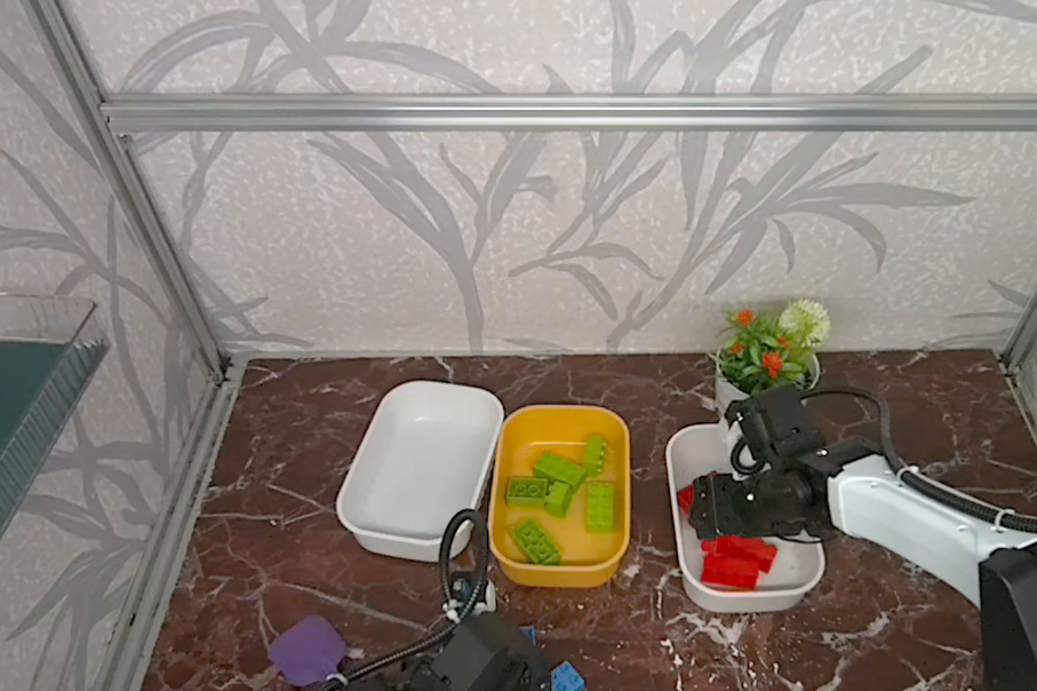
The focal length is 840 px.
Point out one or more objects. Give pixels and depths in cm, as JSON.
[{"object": "green lego brick", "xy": [601, 515], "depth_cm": 103.3}, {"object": "green lego brick", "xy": [539, 546], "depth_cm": 100.2}, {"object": "green lego brick", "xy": [569, 470], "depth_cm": 108.2}, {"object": "purple pink toy spatula", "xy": [310, 651], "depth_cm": 94.1}, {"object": "yellow rectangular bin", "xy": [561, 519], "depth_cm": 104.8}]
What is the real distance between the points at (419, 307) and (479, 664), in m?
0.690
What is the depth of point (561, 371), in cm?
122.2
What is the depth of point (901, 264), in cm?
115.8
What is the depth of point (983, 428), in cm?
115.5
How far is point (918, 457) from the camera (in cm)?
110.3
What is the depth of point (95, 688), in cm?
96.8
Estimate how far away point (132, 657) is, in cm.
96.1
